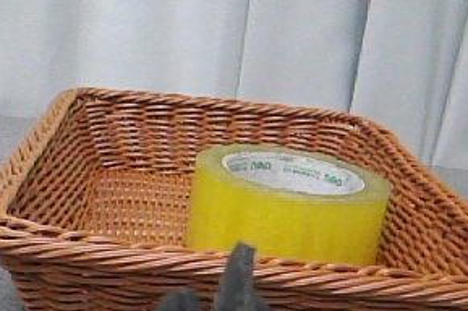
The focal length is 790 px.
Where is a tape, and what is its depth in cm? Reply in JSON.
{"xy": [303, 206], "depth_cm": 39.7}
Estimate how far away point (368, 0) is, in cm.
77.3
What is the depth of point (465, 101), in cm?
80.4
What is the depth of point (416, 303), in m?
0.306
